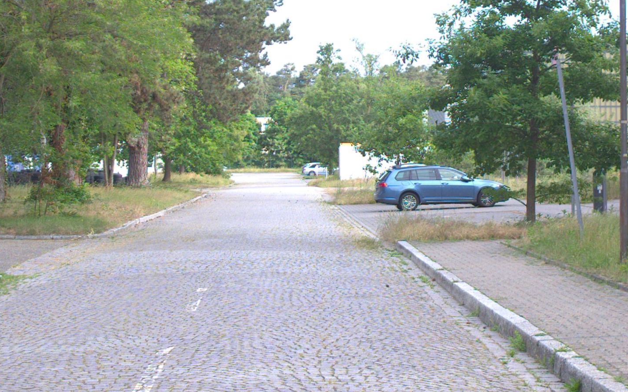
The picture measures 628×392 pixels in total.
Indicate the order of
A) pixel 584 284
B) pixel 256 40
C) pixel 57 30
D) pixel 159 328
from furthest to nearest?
1. pixel 256 40
2. pixel 57 30
3. pixel 584 284
4. pixel 159 328

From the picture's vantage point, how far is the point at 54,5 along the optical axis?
32.4 metres

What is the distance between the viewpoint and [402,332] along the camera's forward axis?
45.8ft

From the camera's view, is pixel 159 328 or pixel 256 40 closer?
pixel 159 328

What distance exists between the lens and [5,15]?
33.8m

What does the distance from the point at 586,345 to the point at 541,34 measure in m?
17.5

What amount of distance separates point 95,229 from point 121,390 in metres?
23.4

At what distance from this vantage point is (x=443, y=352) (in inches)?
496

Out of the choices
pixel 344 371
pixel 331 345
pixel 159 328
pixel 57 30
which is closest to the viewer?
pixel 344 371

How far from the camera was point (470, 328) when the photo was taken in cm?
1499

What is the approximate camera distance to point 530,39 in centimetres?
2908

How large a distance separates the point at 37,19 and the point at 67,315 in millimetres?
15128

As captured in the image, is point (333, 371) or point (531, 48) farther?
point (531, 48)

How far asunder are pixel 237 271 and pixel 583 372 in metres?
10.7

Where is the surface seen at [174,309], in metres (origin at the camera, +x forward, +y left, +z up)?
(15.78, 1.47, -1.18)

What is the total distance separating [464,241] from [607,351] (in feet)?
50.1

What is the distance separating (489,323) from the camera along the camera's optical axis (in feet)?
51.2

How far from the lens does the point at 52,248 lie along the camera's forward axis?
28.2 m

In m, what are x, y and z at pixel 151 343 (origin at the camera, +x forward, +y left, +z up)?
(12.66, 1.37, -1.24)

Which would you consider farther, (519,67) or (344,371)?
(519,67)

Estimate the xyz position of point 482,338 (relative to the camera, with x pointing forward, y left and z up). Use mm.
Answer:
(14055, -1576, -1321)

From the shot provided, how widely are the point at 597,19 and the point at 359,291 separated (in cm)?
1478

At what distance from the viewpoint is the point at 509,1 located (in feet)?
99.3
